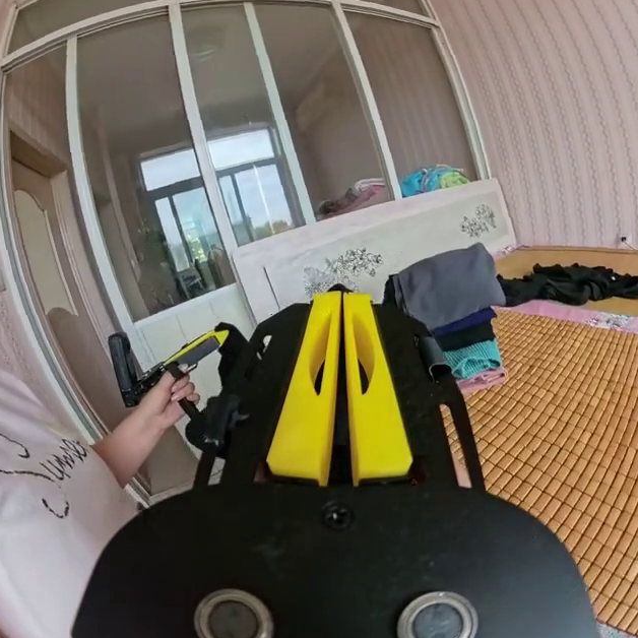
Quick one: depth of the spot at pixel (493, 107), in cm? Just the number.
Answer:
130.5
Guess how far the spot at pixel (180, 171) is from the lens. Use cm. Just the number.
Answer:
101.0
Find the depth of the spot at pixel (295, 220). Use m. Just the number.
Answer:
1.178
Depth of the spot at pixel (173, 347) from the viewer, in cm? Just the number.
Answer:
107.9
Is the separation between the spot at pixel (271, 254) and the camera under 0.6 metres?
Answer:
no
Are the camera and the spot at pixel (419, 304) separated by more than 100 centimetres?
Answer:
no
